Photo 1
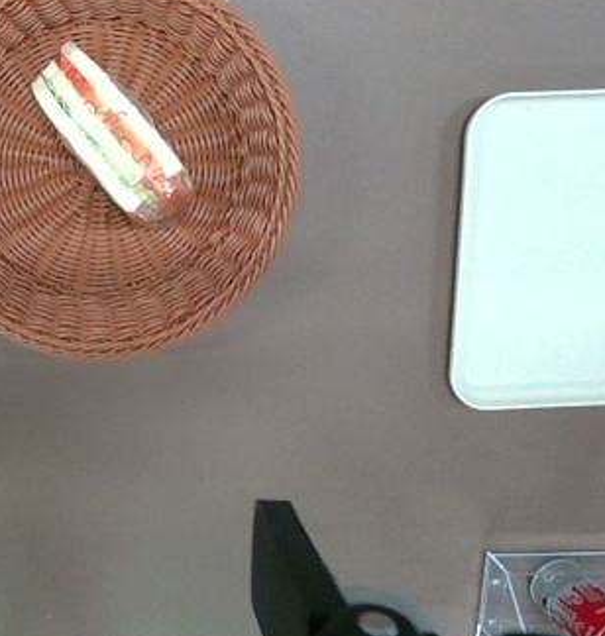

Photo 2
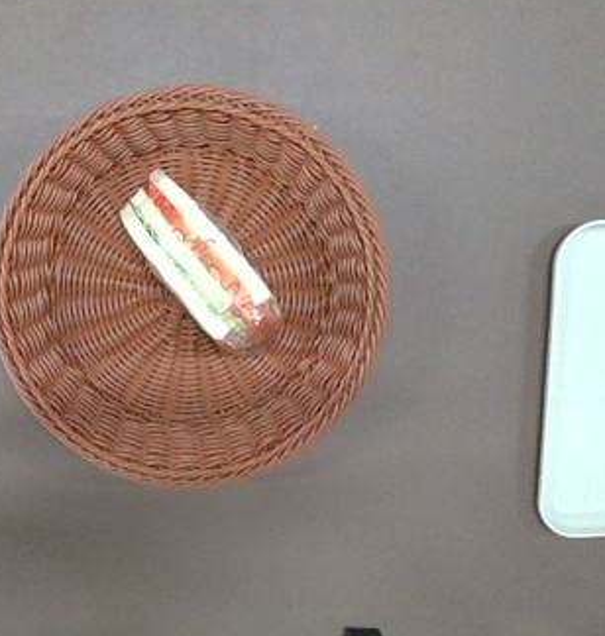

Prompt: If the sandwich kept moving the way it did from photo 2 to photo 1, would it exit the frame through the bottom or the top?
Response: The top.

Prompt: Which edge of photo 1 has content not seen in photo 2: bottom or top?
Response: Bottom.

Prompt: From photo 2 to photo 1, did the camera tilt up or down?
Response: Down.

